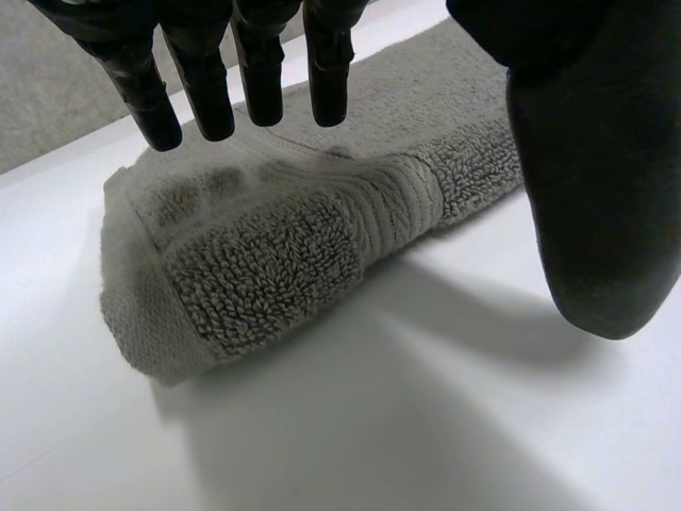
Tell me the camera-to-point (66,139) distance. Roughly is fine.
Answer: 55 centimetres.
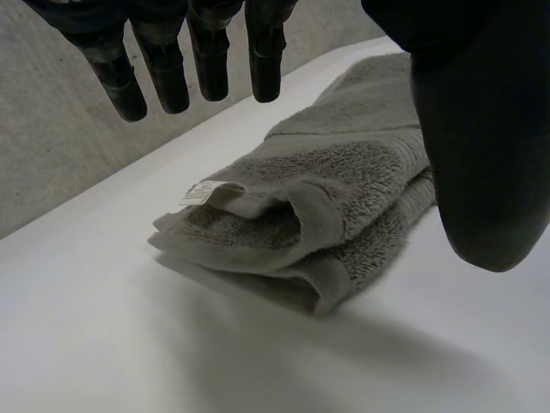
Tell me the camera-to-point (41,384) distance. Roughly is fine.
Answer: 26 centimetres.
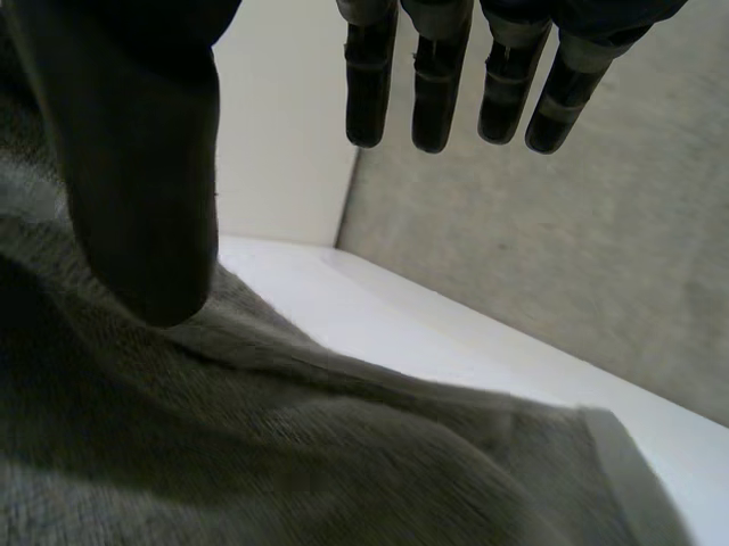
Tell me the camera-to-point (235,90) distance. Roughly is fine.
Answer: 67 centimetres.
